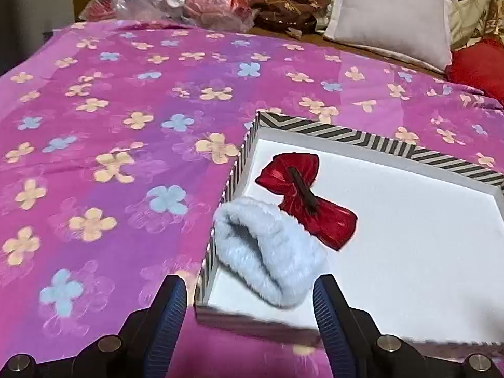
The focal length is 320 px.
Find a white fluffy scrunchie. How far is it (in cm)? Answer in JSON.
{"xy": [260, 241], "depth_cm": 20.3}
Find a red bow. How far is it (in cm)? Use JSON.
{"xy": [289, 173], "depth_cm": 28.8}
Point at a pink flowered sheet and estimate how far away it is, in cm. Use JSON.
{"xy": [76, 183], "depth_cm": 28.9}
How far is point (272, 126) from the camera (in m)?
0.34
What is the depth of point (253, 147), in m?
0.32
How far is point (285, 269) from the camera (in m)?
0.20
